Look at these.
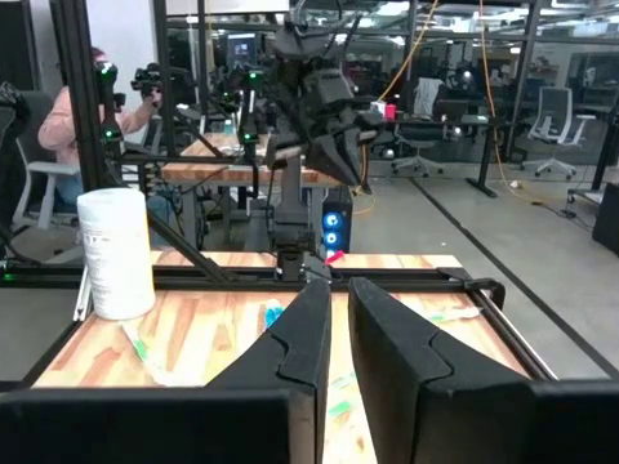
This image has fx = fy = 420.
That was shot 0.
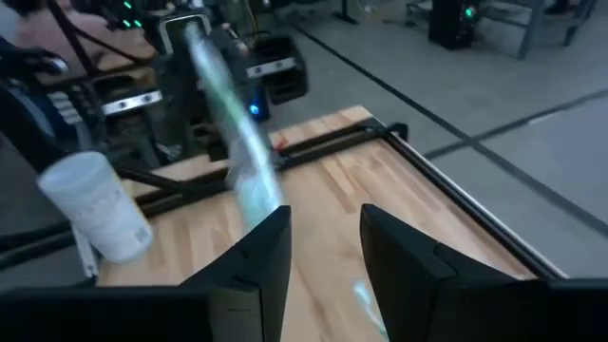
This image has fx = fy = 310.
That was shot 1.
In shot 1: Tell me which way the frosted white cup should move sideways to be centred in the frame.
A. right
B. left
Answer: A
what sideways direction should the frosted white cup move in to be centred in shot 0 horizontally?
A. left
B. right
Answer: B
